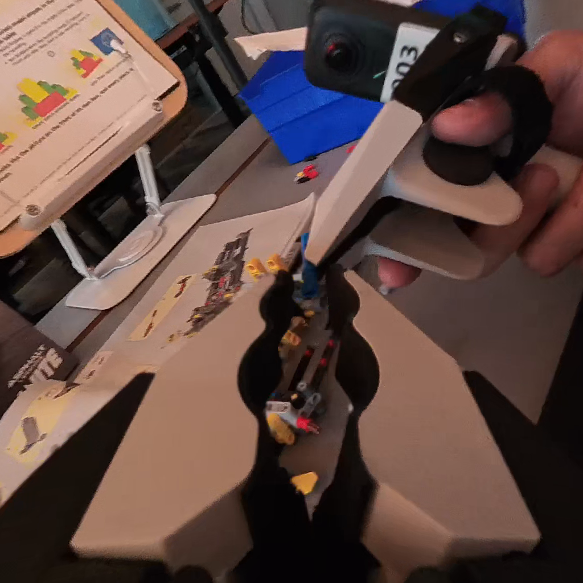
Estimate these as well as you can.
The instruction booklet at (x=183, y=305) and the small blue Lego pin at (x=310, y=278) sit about 33.9 cm from each other.
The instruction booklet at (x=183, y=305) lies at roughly 46.8 cm from the camera.
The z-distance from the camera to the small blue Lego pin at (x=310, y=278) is 14.9 cm.
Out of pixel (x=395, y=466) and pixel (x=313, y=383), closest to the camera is pixel (x=395, y=466).
